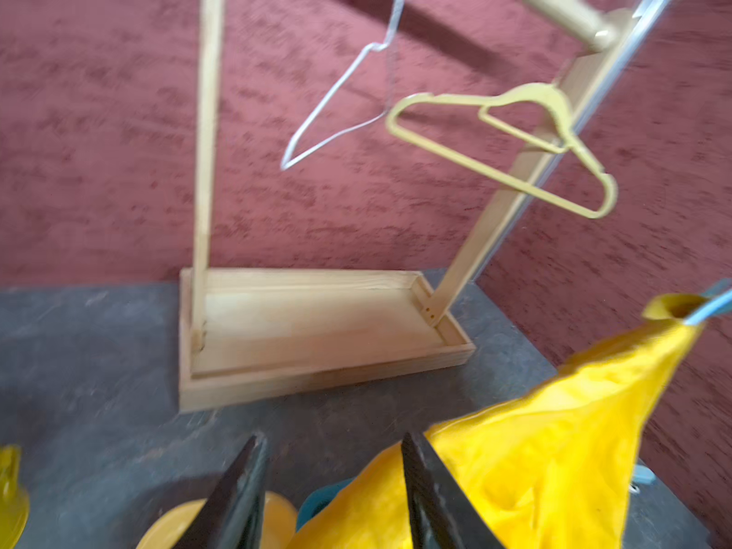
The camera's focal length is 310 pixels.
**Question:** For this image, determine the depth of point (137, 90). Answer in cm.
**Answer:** Its depth is about 38.3 cm.

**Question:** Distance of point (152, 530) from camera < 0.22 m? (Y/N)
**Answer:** N

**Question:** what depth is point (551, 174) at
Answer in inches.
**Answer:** The depth is 34.4 in.

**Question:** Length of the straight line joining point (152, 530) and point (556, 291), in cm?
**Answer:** Approximately 93.9 cm.

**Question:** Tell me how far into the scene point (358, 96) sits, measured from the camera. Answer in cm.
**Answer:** Point (358, 96) sits about 52.7 cm away.

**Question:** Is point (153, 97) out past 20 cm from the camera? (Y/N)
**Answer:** Y

